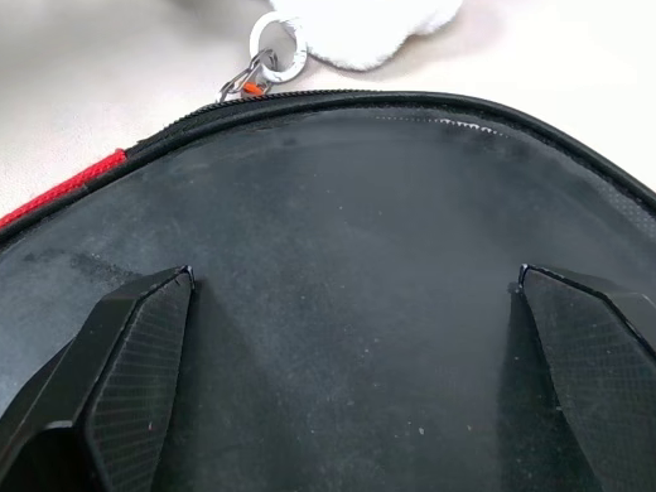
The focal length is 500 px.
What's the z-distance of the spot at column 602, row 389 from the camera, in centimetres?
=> 8
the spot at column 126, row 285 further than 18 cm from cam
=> no
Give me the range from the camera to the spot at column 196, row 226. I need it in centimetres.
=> 11
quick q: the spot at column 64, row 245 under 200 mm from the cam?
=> yes
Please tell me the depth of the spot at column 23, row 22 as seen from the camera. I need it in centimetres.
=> 17
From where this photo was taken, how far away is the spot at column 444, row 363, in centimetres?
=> 10
